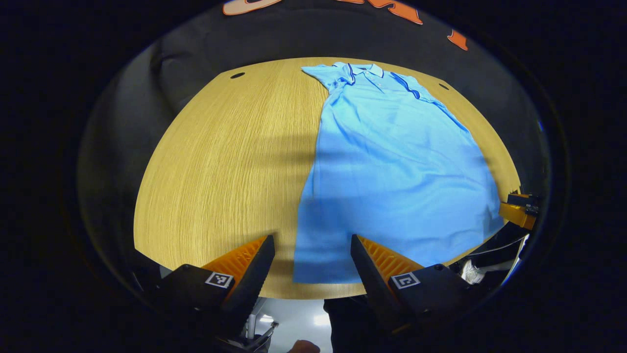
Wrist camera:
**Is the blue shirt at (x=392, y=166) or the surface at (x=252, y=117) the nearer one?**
blue shirt at (x=392, y=166)

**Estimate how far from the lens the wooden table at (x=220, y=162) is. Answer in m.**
0.216

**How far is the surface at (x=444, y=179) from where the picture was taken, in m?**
0.176

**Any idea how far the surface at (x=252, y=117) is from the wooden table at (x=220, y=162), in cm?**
11.5

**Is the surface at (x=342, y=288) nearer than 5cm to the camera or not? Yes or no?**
no

